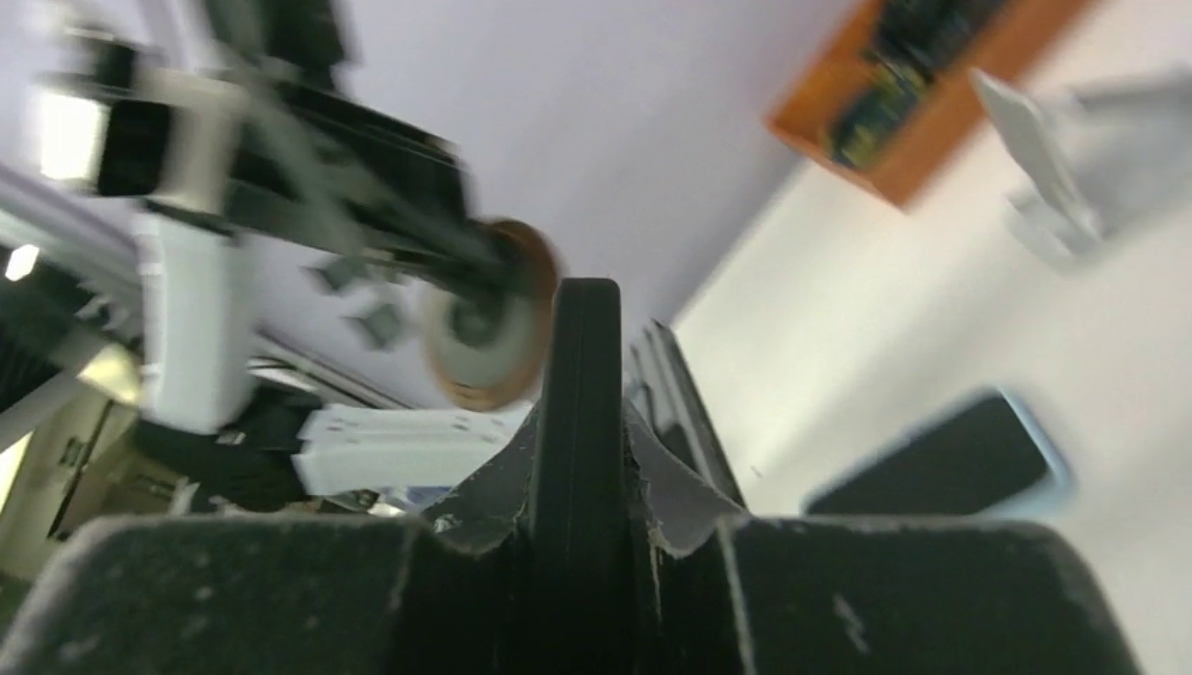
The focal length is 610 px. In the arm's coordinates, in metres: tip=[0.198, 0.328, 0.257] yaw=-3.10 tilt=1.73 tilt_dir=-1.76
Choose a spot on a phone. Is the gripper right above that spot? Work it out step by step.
Phone: pixel (979, 464)
Where the gripper would land: below the picture
Gap right in the picture: about 0.007 m
Gap up in the picture: about 0.114 m
Picture right, in the arm's axes = (cos(yaw), sin(yaw)) = (cos(-3.10), sin(-3.10)) = (-0.999, -0.042)
Picture up, in the arm's axes = (-sin(yaw), cos(yaw)) = (0.042, -0.999)
Move = gap right * picture right + gap up * picture up = 0.007 * (-0.999, -0.042) + 0.114 * (0.042, -0.999) = (-0.002, -0.114) m
Target = tip + move = (0.198, 0.328) + (-0.002, -0.114) = (0.196, 0.214) m
Distance to move = sqrt((-0.002)^2 + (-0.114)^2) = 0.114 m
Lined up (within 0.02 m)? 0.114 >= 0.02, so no
